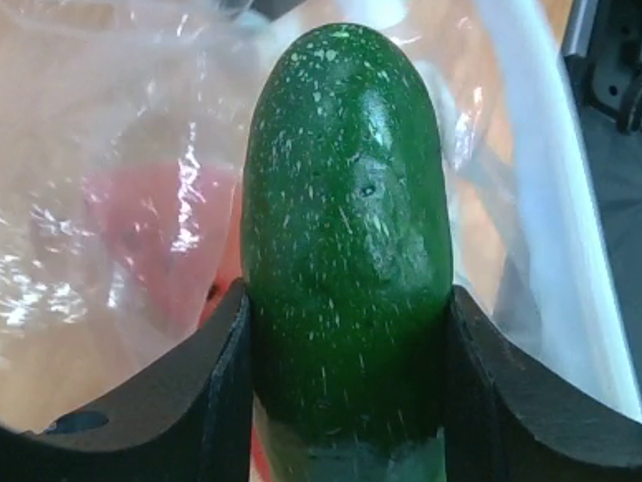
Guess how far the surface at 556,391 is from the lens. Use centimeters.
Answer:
Approximately 8.8 cm.
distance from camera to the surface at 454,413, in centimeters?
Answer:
The surface at 454,413 sits about 12.4 cm away.
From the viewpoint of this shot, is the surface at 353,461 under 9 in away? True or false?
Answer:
True
